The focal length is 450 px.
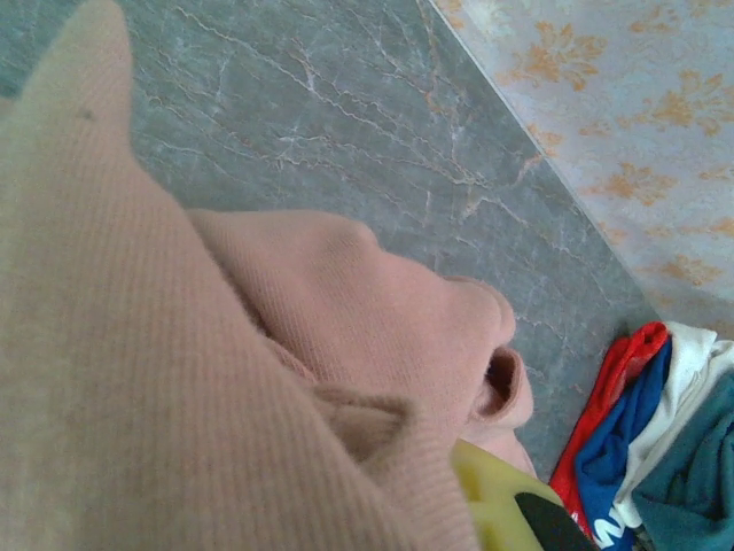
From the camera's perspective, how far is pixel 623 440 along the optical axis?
391 millimetres

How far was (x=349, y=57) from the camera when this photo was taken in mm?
246

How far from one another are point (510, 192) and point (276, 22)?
201 millimetres

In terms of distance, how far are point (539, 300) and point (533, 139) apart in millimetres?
127

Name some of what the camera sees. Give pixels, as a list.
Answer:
- pink cloth (231, 367)

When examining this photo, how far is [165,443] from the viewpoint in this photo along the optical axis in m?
0.076

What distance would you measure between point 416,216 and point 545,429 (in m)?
0.228

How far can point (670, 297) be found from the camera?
49.9 centimetres

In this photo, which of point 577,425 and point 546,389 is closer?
point 546,389

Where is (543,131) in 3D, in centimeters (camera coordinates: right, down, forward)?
(14.3, -11.4, 35.4)

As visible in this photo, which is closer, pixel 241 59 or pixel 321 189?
pixel 241 59

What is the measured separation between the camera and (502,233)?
13.07 inches

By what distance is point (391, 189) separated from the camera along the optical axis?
268 mm

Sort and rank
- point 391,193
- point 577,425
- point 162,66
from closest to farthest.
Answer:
point 162,66, point 391,193, point 577,425

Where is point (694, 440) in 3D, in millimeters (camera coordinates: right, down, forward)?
(277, 136, 372)

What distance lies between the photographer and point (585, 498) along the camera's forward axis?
372 millimetres

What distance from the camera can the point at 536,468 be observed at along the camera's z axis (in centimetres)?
37.5

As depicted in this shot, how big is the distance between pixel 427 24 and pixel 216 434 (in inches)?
11.01
